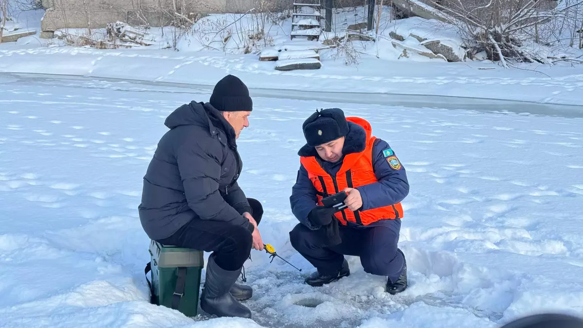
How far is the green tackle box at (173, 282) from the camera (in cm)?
266.0
